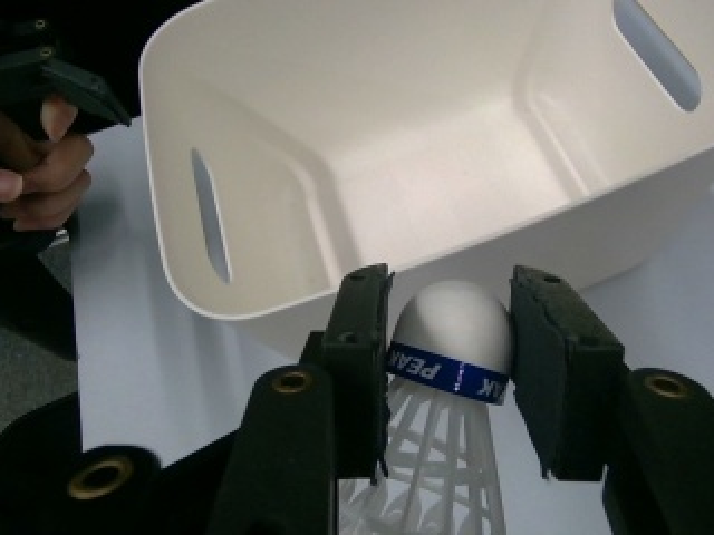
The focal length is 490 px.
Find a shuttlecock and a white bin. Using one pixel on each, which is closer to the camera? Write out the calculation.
Shuttlecock: at (462, 317), depth ≈ 8.8 cm
White bin: at (445, 139), depth ≈ 37.0 cm
Depths: 8.8 < 37.0
Closer to the camera: shuttlecock
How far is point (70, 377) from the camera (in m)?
1.043
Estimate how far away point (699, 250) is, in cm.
31.5
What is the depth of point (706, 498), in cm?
4.8
